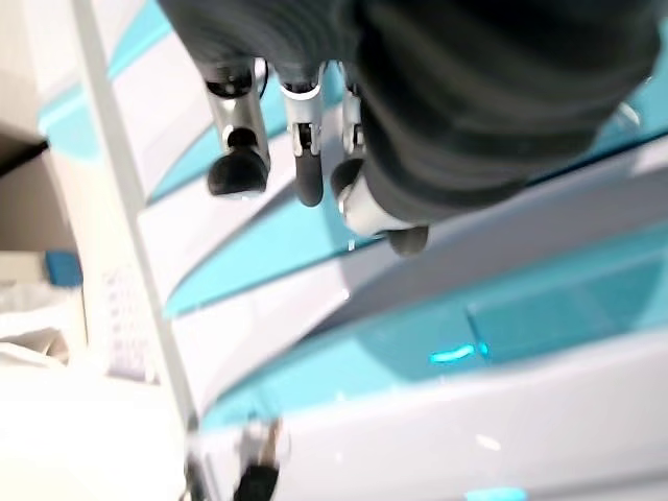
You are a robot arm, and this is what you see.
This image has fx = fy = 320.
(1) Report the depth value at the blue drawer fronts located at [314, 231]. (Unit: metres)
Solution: 0.13 metres
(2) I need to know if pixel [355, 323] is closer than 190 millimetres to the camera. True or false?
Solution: true
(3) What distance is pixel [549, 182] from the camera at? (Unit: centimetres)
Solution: 11 centimetres
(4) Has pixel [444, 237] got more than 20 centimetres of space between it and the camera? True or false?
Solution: false
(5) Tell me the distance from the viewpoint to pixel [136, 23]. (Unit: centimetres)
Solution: 19 centimetres
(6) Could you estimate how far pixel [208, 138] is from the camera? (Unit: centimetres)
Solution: 16 centimetres
